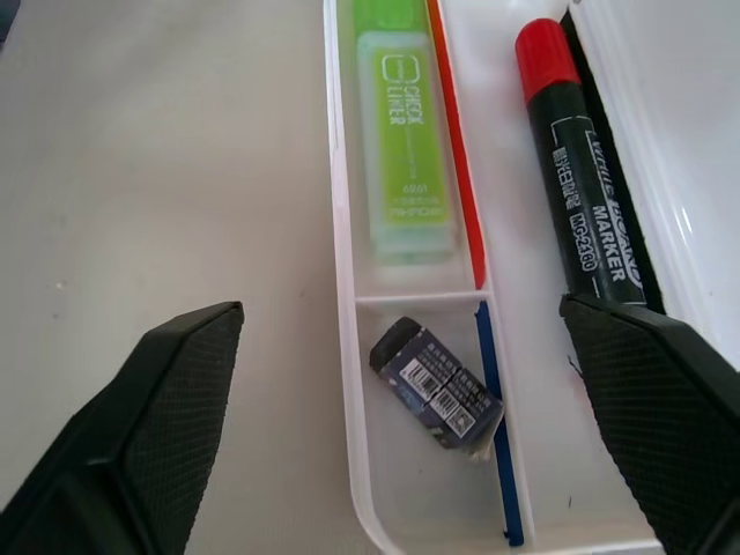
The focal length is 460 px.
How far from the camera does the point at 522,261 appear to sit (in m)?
0.126

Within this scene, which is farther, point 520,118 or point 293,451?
point 520,118

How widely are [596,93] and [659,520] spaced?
11.9 cm

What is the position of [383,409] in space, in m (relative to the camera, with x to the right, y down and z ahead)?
(0.005, 0.032, 0.111)

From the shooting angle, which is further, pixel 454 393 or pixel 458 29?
pixel 458 29

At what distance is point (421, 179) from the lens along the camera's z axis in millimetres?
128

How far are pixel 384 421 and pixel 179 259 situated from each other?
0.226 feet

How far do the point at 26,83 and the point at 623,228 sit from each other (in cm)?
18.6

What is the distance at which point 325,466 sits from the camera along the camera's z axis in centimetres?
10.1

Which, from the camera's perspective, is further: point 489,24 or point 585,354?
point 489,24

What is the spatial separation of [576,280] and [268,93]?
109mm

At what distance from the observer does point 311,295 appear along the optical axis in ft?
0.394

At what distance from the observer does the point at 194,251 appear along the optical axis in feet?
0.409

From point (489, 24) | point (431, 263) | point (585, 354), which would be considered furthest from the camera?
point (489, 24)

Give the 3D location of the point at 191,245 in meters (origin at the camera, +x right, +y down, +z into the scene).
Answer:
(-0.048, -0.009, 0.125)

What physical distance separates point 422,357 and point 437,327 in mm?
14

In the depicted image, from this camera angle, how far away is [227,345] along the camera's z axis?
0.087 m

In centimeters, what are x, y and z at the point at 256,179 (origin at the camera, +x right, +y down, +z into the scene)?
(-3.2, -2.9, 13.4)

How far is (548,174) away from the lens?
0.436 ft

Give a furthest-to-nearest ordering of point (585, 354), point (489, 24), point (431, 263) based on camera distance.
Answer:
1. point (489, 24)
2. point (431, 263)
3. point (585, 354)

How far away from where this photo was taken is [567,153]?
0.425 ft

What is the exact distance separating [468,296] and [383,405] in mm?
35

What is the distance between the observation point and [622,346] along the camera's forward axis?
0.078m
